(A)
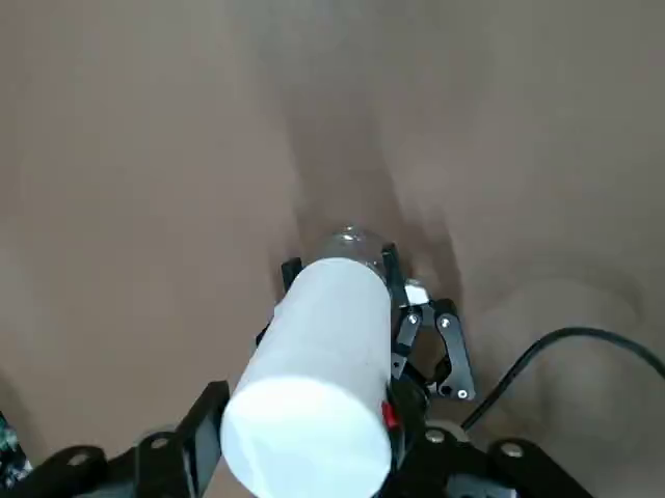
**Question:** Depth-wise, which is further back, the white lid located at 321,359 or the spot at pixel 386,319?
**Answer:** spot at pixel 386,319

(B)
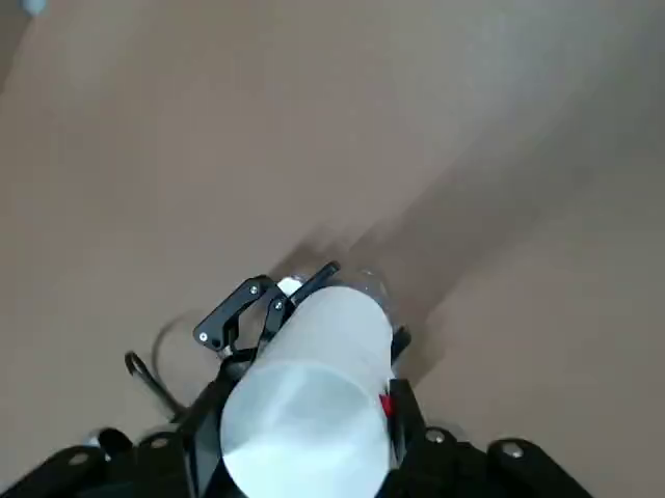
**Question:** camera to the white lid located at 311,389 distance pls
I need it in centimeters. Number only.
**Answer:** 12.5

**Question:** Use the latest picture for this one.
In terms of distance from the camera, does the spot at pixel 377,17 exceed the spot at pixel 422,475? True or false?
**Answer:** true

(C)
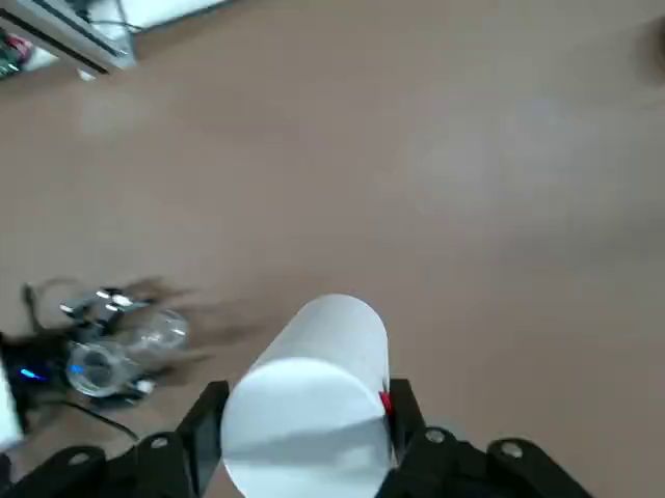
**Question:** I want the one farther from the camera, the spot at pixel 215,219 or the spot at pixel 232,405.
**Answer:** spot at pixel 215,219

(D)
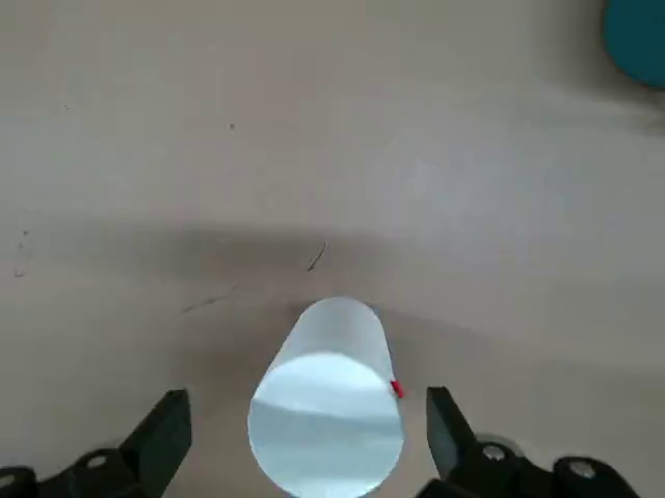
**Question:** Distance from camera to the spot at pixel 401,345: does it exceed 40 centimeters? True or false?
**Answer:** false

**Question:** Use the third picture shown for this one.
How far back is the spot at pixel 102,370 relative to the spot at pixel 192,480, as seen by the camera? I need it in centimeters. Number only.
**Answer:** 37.7

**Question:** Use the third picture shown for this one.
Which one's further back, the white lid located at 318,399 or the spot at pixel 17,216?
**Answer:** spot at pixel 17,216

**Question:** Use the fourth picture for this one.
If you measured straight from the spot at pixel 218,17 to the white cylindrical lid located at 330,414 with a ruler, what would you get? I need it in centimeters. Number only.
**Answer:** 23.6

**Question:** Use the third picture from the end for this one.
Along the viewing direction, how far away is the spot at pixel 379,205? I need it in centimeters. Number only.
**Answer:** 29.2

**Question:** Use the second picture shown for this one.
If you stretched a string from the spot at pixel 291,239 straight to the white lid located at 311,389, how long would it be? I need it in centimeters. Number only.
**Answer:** 19.2

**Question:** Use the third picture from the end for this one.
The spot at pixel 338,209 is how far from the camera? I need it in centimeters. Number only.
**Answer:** 29.8

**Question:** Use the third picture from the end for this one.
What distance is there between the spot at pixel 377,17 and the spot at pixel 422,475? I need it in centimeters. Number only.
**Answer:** 28.4

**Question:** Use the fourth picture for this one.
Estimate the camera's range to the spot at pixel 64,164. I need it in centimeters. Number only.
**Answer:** 25.7

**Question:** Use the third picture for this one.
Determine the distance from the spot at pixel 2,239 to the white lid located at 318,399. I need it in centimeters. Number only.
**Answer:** 62.3

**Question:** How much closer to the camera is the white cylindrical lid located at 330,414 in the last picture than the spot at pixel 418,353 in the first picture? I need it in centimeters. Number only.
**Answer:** 16.4

